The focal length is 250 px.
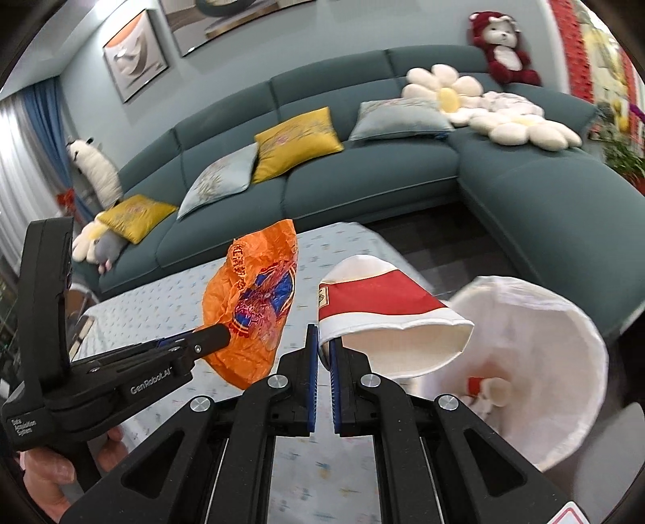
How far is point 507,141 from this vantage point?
61.1cm

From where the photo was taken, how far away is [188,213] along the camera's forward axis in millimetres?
1089

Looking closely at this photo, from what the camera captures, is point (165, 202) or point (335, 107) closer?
point (335, 107)

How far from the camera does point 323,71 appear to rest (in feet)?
3.569

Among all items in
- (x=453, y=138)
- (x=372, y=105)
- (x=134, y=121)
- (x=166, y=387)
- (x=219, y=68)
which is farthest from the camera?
(x=134, y=121)

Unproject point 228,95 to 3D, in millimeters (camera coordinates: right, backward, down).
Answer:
(-606, -1219, -1116)

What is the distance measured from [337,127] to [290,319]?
1.142 meters

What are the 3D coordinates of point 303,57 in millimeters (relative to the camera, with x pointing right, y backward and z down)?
(-126, -1101, -1293)

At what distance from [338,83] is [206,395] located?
1.514m

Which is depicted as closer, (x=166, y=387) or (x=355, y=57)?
(x=166, y=387)

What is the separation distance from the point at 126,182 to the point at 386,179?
1915 mm

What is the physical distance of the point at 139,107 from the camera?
3.799 ft

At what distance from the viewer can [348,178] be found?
0.858 metres

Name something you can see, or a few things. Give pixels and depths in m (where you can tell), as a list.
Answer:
- teal corner sofa (363,169): 0.850 m
- white lined trash bin (536,343)

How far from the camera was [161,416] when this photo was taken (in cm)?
29.6

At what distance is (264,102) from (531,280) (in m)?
1.522

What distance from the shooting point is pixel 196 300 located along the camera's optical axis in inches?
19.78

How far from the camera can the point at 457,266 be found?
893 millimetres
